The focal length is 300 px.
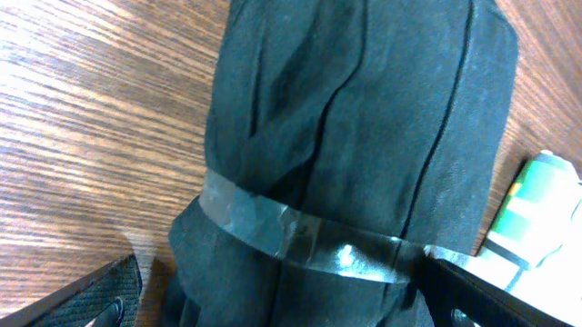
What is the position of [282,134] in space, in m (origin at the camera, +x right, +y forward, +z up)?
(-0.002, 0.083, 0.008)

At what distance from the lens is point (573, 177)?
18.8 centimetres

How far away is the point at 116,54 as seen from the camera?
8.4cm

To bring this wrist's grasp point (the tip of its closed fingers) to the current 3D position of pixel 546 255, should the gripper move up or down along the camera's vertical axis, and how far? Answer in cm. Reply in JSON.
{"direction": "down", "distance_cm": 2.6}

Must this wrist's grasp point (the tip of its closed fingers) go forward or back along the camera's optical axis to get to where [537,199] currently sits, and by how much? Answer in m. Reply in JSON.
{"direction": "forward", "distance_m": 0.092}

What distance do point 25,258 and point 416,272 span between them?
117mm

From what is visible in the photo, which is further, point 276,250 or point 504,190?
point 504,190

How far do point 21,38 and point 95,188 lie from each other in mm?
43

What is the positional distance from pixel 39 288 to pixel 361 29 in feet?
0.404

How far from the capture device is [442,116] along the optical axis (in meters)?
0.092

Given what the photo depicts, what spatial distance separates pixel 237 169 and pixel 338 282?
43 mm

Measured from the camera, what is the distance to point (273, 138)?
0.273 ft

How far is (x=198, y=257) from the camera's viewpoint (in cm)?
8.9

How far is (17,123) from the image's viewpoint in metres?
0.078

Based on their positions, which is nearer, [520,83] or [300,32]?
[300,32]

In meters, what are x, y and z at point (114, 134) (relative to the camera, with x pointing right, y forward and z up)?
(-0.053, 0.088, 0.008)

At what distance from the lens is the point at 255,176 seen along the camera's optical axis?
0.274 feet

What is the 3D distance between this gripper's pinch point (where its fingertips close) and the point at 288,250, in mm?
17

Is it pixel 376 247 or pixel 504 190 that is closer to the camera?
pixel 376 247

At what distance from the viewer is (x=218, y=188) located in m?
0.089

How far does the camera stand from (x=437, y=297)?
8.7cm

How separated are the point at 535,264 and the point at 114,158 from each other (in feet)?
0.800

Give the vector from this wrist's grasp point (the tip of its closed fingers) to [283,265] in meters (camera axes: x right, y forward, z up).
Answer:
(-0.001, -0.014, 0.006)

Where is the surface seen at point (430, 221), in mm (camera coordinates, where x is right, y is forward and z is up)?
(45, 94, -19)

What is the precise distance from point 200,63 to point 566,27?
0.240 metres
